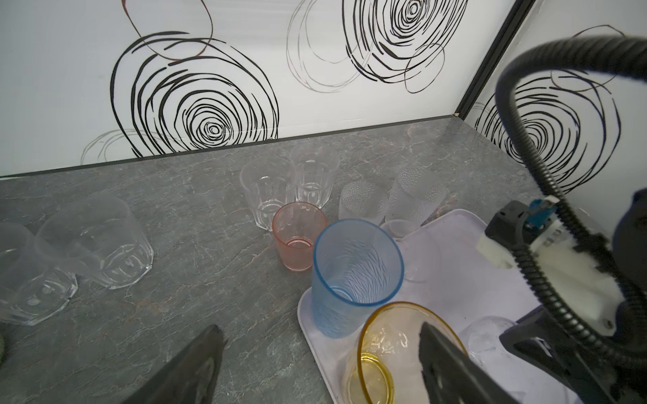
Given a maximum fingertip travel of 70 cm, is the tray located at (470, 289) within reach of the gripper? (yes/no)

yes

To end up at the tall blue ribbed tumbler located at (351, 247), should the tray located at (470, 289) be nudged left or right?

left

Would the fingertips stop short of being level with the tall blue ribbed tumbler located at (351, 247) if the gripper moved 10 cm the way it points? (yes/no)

yes

